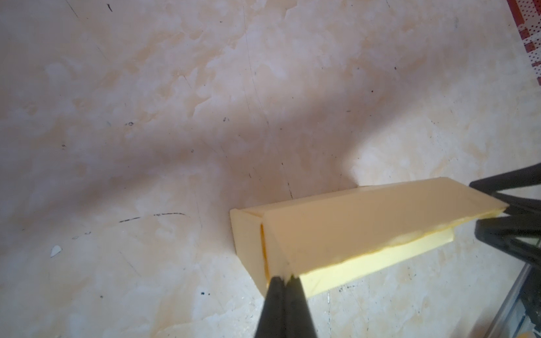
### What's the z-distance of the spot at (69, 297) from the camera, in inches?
7

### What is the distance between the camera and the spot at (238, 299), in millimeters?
207

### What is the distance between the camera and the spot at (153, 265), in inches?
7

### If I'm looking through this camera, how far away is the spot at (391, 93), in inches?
11

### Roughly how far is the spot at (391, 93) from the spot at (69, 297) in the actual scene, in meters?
0.38

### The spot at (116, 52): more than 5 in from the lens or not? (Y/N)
Y

